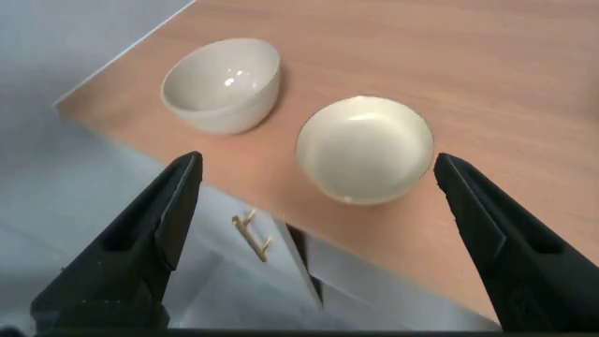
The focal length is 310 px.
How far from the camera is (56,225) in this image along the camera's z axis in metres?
0.59

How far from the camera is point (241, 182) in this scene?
1.069ft

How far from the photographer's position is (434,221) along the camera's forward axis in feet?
0.89

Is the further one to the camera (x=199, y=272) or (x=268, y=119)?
(x=199, y=272)

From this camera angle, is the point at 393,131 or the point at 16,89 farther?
the point at 16,89

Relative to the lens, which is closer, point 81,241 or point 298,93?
point 298,93

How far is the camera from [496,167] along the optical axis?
29.5 cm

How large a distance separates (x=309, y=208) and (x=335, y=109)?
0.12 m

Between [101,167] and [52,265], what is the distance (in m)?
0.23

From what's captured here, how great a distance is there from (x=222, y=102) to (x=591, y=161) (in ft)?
1.34

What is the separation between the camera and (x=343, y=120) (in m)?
0.35

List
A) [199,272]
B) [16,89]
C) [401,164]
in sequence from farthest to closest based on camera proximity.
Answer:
[199,272] > [16,89] > [401,164]

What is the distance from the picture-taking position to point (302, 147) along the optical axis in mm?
329

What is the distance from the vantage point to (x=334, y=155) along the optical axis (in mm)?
331

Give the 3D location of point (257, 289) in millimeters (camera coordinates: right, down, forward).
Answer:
(-136, 408, 1033)

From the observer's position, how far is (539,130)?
1.033 ft

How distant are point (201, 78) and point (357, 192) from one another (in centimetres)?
25.4

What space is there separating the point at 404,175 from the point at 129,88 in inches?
16.68

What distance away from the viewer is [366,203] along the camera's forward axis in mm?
280

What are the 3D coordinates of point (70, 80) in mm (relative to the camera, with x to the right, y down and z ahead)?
(-393, -152, 525)

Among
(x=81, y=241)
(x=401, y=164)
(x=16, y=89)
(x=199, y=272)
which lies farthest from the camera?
(x=199, y=272)

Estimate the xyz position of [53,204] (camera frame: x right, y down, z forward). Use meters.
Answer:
(-0.460, 0.067, 0.573)

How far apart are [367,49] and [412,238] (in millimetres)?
302
